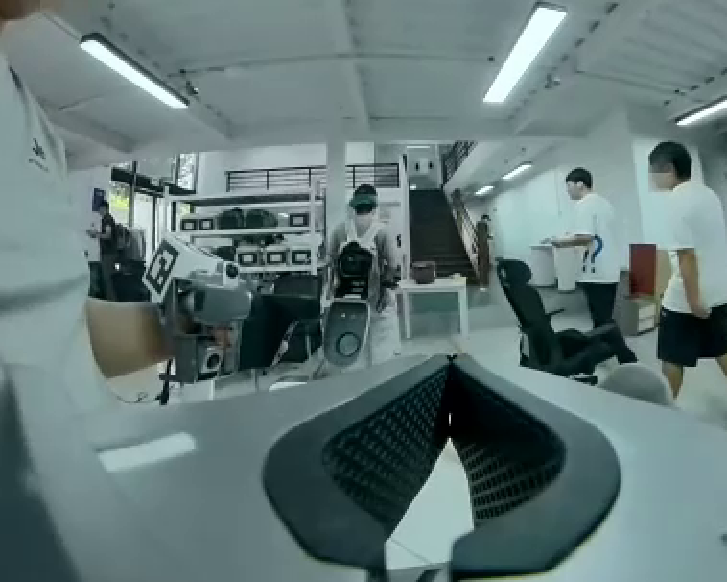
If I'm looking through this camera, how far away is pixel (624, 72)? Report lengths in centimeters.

That's 158.8cm.

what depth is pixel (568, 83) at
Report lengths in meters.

It's roughly 1.793m from the lens.

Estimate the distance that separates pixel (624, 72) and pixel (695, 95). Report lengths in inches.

Best guess: 50.1in.

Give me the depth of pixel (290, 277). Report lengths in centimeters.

That's 288.5cm.

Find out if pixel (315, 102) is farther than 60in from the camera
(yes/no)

yes

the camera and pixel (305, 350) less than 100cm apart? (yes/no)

no

